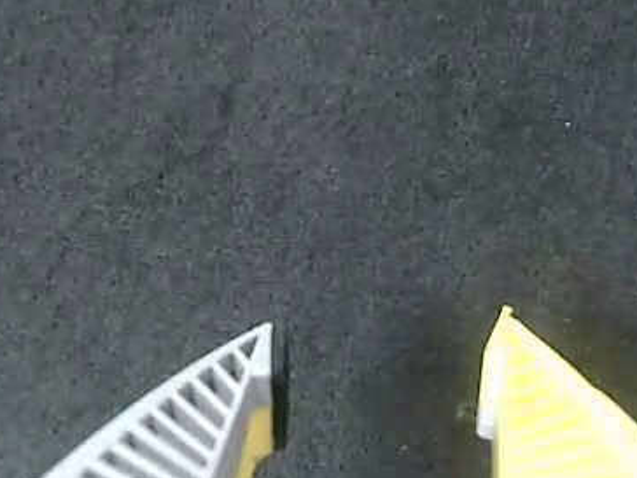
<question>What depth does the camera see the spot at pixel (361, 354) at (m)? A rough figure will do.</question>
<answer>0.16 meters</answer>
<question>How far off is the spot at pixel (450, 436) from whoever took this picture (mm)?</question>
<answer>150 millimeters</answer>
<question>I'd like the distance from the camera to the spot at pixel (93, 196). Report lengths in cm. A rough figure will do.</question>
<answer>17 centimeters</answer>
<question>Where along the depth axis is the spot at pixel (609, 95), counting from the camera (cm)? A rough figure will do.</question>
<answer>16 centimeters</answer>
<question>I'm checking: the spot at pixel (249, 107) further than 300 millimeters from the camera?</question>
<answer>no</answer>
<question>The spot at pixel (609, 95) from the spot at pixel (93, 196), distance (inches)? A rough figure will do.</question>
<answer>4 inches</answer>
